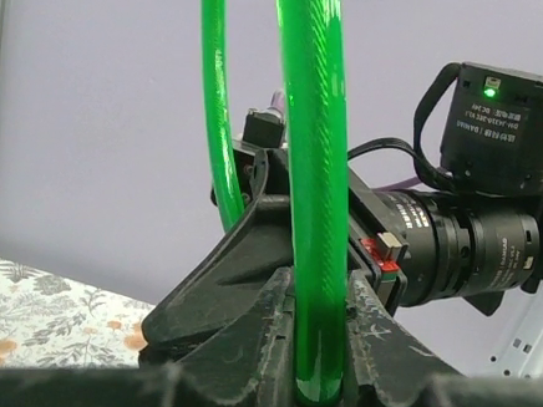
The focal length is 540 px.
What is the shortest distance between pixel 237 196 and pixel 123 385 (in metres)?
0.218

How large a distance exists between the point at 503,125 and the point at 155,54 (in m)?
0.659

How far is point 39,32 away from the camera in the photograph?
2.763 feet

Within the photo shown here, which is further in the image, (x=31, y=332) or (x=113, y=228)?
(x=113, y=228)

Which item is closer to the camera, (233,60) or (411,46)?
(411,46)

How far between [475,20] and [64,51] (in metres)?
0.600

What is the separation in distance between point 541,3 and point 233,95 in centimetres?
44.3

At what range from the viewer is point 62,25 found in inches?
32.74

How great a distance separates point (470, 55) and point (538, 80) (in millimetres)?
527

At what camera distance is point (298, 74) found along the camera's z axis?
0.106 metres

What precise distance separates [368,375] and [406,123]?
0.713m

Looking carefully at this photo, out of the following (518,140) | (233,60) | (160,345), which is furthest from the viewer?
(233,60)

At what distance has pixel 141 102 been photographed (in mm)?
831

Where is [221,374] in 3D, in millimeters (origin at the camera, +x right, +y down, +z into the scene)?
(-7, 25, 78)

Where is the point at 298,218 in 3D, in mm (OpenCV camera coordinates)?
(6, 3, 112)

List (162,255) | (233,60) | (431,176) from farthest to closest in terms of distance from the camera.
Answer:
1. (162,255)
2. (233,60)
3. (431,176)

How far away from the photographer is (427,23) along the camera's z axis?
0.719 m

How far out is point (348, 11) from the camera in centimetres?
73.9

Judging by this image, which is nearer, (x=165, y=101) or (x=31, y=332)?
(x=31, y=332)

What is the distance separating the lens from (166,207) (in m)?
0.858

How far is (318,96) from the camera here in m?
0.105

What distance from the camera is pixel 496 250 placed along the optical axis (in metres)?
0.255

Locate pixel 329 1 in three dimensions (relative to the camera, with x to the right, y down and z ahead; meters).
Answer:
(0.011, -0.039, 0.104)
